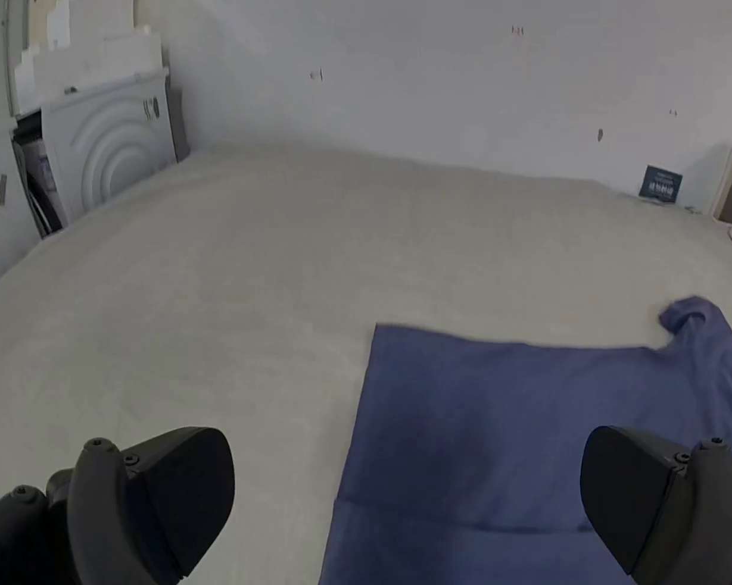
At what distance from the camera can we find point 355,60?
0.934 m

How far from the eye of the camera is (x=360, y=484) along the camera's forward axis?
0.937 feet

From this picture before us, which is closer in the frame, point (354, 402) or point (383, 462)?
point (383, 462)

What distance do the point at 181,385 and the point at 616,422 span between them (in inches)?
20.34

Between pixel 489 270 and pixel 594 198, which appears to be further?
pixel 594 198

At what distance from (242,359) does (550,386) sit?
0.375m

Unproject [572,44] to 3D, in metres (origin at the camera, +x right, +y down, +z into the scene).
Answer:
(0.620, -0.767, 0.713)

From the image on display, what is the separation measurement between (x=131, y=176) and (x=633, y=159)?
69.96 inches

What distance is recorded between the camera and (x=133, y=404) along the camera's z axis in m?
0.338

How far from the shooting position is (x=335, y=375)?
384 mm

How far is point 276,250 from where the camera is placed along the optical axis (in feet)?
1.901

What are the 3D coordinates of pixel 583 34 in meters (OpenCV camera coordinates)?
(0.652, -0.799, 0.677)

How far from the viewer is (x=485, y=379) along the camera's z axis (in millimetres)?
371

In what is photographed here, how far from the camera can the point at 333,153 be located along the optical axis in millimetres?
1050

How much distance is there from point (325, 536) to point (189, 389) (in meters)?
0.228

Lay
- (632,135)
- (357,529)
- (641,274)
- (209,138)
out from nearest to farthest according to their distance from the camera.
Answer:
1. (357,529)
2. (641,274)
3. (632,135)
4. (209,138)

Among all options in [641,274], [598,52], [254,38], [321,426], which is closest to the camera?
[321,426]

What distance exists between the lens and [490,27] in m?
0.760

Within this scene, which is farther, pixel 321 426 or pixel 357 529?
pixel 321 426

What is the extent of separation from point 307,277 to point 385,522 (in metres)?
0.364

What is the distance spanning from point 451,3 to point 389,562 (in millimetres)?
1239

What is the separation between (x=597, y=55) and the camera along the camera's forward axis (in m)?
0.704

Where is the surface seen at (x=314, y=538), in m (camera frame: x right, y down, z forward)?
(-0.051, 0.215, 0.246)
